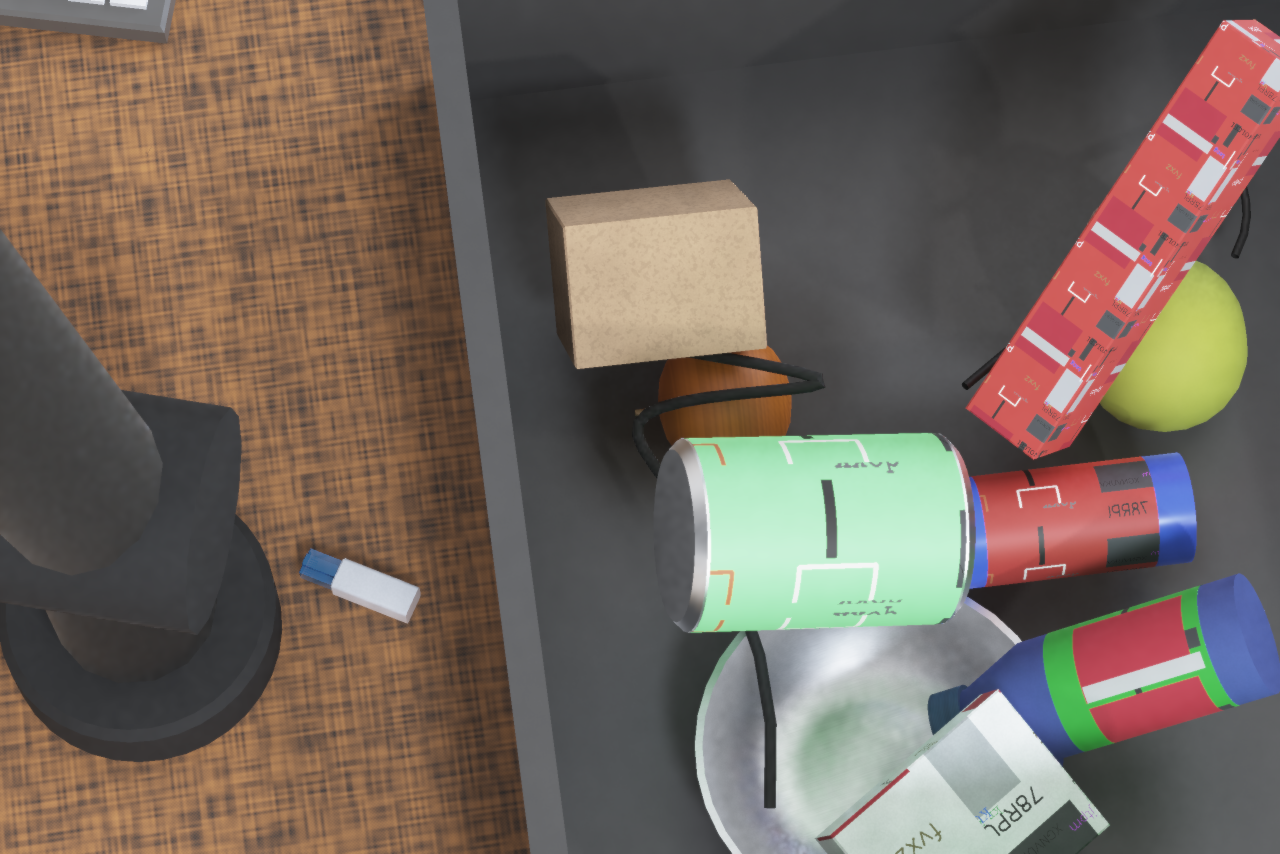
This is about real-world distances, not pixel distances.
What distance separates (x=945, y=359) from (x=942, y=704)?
0.597 ft

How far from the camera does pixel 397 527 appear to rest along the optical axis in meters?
1.535

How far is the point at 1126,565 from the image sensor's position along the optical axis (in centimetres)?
146.5

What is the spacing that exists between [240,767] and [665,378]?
0.236 metres

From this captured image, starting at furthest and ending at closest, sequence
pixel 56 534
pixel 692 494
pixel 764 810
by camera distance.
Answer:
pixel 764 810 → pixel 692 494 → pixel 56 534

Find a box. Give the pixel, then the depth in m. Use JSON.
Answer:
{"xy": [972, 795], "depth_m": 1.397}

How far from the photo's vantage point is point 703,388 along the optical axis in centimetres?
149.2

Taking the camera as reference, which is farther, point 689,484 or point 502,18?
point 502,18

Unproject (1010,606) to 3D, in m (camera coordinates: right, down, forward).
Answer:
(0.154, 0.075, 1.516)

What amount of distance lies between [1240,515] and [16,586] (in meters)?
0.515

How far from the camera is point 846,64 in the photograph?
63.48 inches

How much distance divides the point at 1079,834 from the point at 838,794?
0.391ft

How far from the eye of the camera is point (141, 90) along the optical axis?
63.52 inches

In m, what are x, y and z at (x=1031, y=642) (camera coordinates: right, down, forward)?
(0.153, 0.084, 1.430)

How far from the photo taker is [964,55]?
1.614m

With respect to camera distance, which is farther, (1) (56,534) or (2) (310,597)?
(2) (310,597)

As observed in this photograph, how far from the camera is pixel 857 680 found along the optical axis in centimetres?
150.0

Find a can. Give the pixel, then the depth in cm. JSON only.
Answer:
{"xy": [813, 531], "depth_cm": 136.7}

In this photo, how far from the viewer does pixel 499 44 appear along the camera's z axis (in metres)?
1.563
